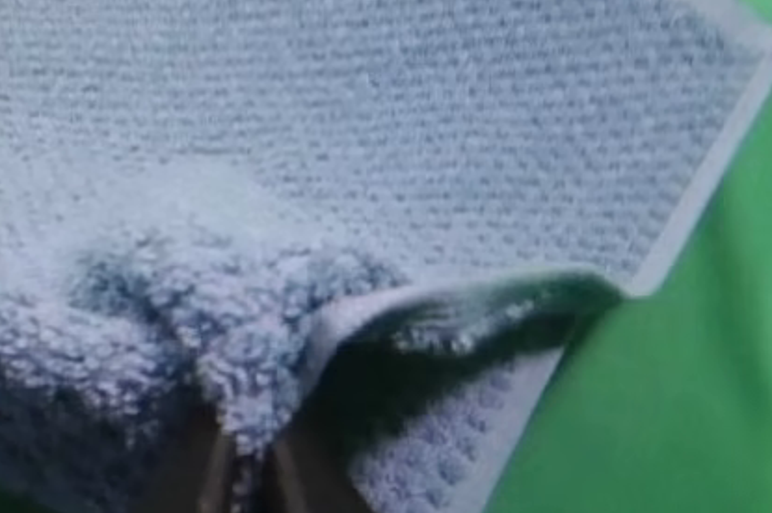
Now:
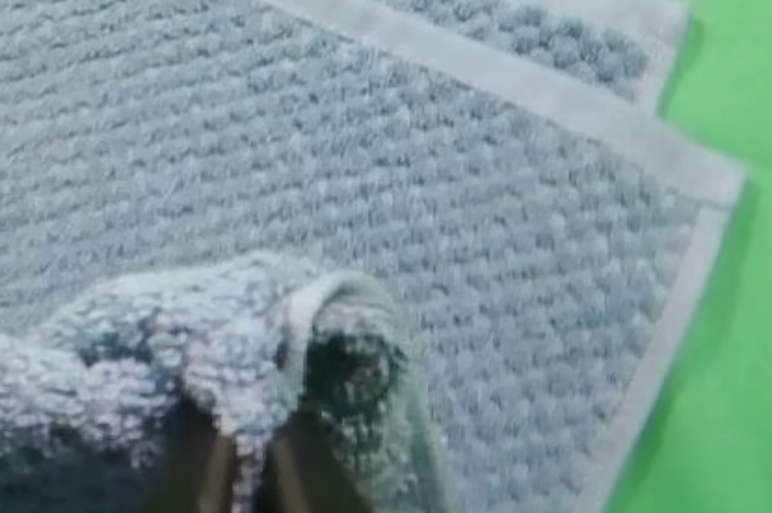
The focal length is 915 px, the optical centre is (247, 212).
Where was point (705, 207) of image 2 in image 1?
[767, 55]
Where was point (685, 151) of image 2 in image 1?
[751, 21]
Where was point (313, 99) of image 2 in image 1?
out of view
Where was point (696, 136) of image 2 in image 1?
[761, 14]
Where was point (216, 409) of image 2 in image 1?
moved
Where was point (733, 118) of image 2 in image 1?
out of view
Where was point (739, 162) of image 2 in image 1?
out of view
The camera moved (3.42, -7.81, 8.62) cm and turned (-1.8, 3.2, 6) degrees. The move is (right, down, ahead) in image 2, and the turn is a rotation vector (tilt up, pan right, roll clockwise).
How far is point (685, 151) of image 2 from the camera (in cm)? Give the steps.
Same point in image 1: (751, 21)
Lens distortion: small
Corrected for the turn = (751, 21) rotated by (1.8, -3.2, -6) degrees = (667, -52)
Disparity in y = -52 - 151 = -203 px
Pixels from centre = -52 - 212 = -264 px
Depth = (focal length * move down - pixels from centre * move ahead) / disparity = (915 * (-7.81) - (-264) * 8.62) / (-203) = (-7146.15 - (-2275.68)) / (-203) = -4870.47 / (-203) = 24.0 cm
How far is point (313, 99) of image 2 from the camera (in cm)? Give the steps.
Same point in image 1: out of view, so can't triangulate
Estimated depth: about 25.5 cm
